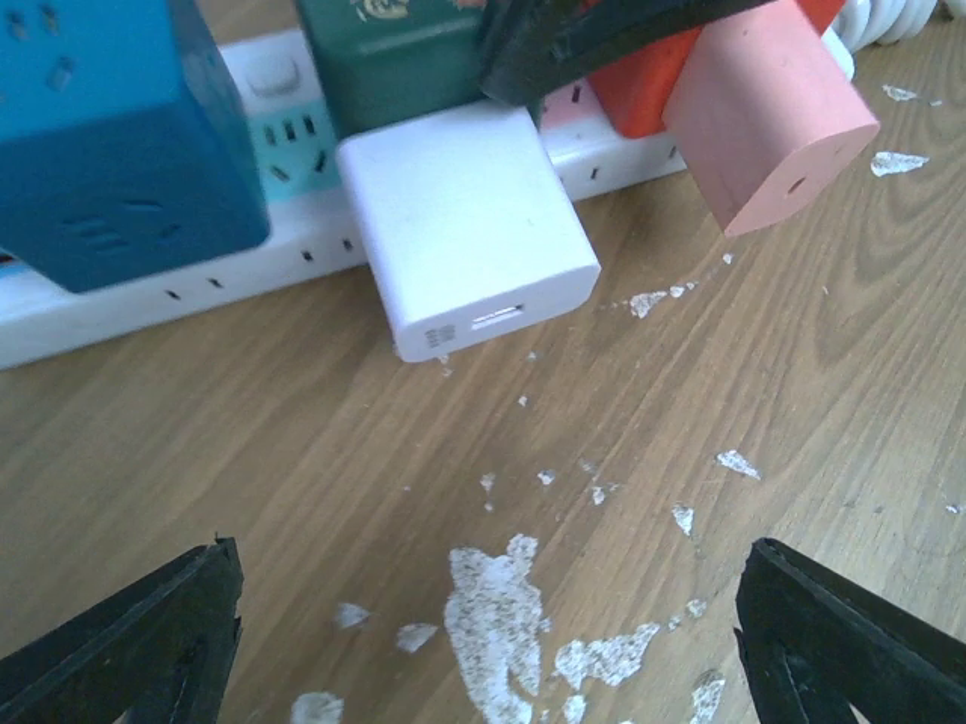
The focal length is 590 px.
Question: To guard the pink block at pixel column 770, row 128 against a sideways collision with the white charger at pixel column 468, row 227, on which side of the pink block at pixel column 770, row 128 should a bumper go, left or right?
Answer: Left.

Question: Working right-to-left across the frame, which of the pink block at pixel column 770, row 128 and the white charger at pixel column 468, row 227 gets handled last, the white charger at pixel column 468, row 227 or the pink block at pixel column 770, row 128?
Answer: The white charger.

